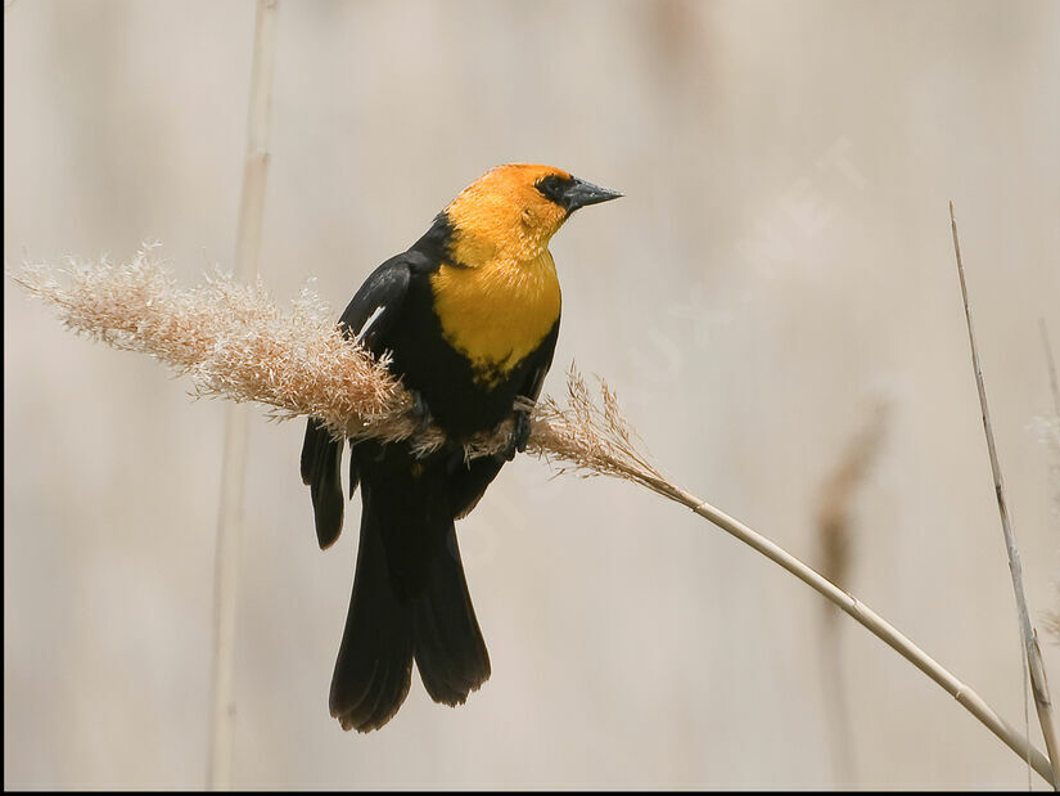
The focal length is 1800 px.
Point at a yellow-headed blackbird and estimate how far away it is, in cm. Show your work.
Pixel: (468, 391)
Opposite edges: (365, 731), (506, 166)
Size in pixels = sqrt((506 - 365)^2 + (731 - 166)^2) = 582 px
Physical size ≈ 24.8 cm
Depth = focal length * physical size / size in pixels = 1800 * 24.8 / 582 = 76.7 cm
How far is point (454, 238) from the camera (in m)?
0.779
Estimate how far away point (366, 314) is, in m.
0.747
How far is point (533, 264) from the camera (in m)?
0.779
